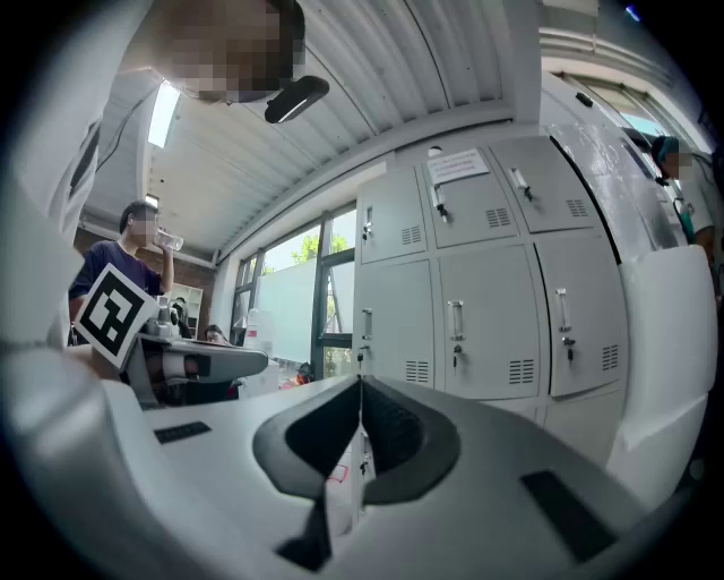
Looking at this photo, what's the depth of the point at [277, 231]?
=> 8.2 feet.
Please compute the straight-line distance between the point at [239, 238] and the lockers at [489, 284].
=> 12.2 feet.
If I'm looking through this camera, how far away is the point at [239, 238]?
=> 9.1 feet.
